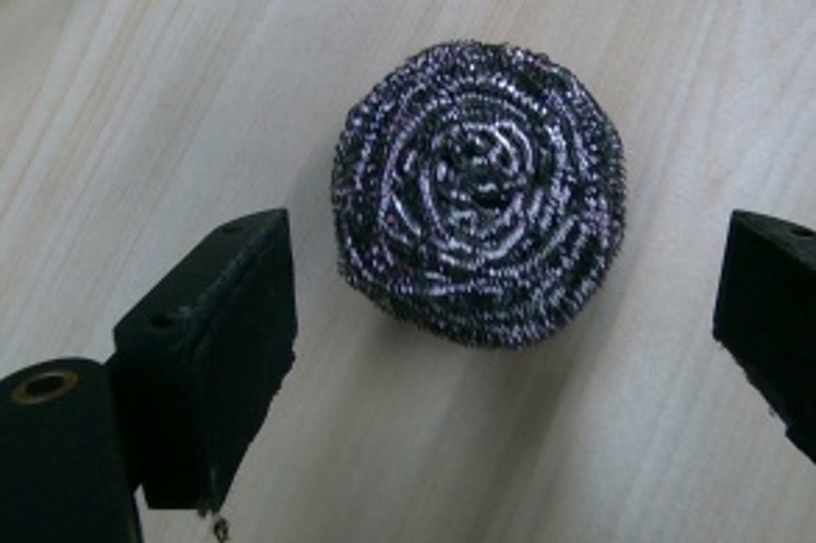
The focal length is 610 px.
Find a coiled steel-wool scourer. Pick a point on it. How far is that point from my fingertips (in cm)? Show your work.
Where the fingertips would meet: at (505, 249), depth ≈ 11.4 cm
Coiled steel-wool scourer: at (480, 176), depth ≈ 10.5 cm
Forward = object depth - fingertip depth = 10.5 - 11.4 = -0.9 cm
Right of the fingertips ≈ -0.5 cm
Down from the fingertips ≈ -1.3 cm
Distance = sqrt(forward^2 + right^2 + down^2) = sqrt((-0.9)^2 + (-0.5)^2 + (-1.3)^2) = 1.7 cm
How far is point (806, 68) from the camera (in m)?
0.153
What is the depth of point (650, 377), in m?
0.142
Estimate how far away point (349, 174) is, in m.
0.109
